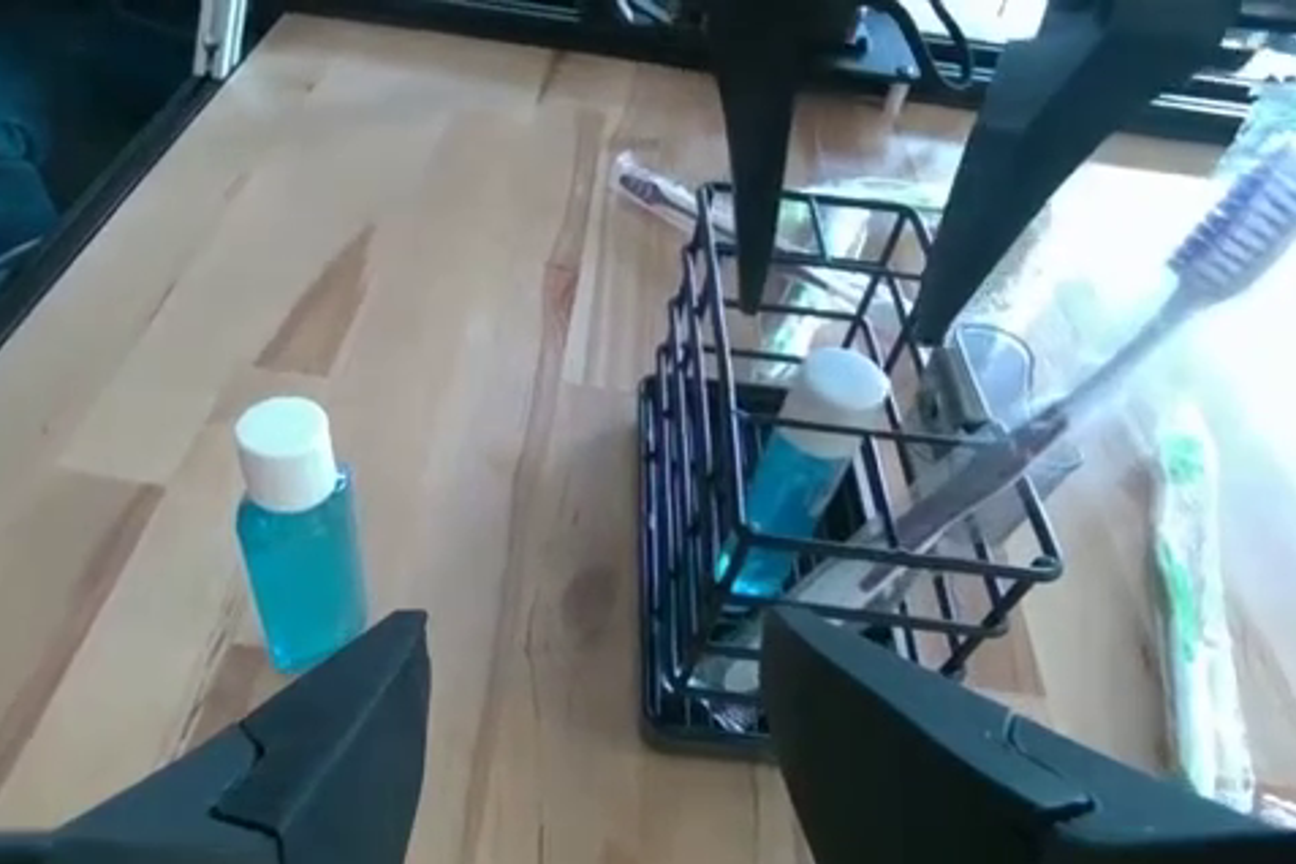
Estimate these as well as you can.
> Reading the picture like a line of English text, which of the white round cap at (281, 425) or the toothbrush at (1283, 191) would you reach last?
The toothbrush
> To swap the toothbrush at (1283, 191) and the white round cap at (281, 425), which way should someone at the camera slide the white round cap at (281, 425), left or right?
Right
